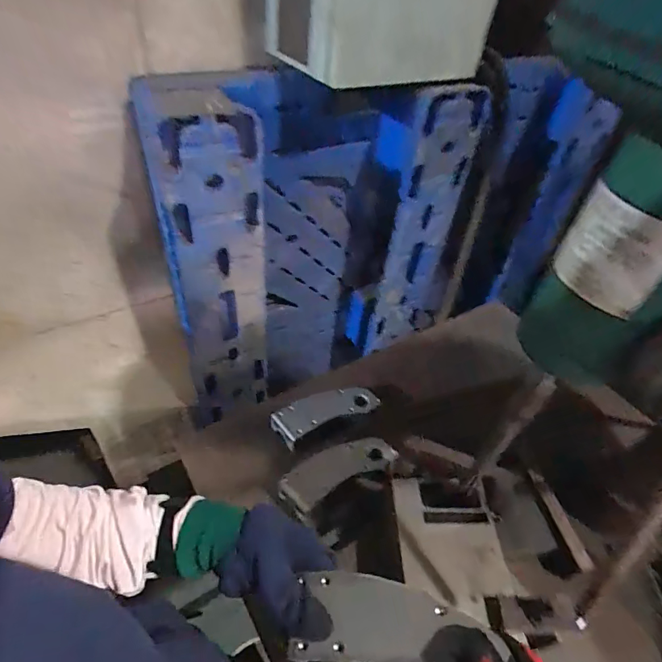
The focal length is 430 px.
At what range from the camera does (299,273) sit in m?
0.971

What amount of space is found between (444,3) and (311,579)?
2.590ft

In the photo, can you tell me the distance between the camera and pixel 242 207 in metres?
0.660

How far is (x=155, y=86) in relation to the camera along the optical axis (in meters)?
0.613

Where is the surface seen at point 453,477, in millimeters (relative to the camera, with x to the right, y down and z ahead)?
(155, 184, 535)

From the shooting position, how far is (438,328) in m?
0.965

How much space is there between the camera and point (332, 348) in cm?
115.8

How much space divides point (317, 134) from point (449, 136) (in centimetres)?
23.3

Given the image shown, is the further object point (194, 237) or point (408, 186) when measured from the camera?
point (408, 186)

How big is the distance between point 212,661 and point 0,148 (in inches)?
24.70

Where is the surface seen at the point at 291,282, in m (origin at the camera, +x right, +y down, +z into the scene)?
(-0.090, -0.112, 0.980)

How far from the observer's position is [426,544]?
0.487 meters

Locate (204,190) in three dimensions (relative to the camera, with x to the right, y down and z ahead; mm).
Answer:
(-179, -198, 608)

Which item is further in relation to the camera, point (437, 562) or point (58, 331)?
point (58, 331)

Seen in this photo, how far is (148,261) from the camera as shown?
31.42 inches

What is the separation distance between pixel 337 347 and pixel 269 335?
21.1 cm

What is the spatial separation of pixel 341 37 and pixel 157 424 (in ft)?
2.992

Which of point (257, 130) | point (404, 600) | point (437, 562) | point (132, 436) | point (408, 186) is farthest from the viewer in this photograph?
point (132, 436)

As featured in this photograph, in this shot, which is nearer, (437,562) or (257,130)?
(437,562)

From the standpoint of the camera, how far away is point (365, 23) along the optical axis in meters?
0.645

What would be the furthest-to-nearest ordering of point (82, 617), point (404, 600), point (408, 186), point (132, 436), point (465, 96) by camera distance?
point (132, 436), point (408, 186), point (465, 96), point (404, 600), point (82, 617)

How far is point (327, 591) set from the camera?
34.6 centimetres

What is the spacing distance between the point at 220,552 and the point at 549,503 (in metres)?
0.425
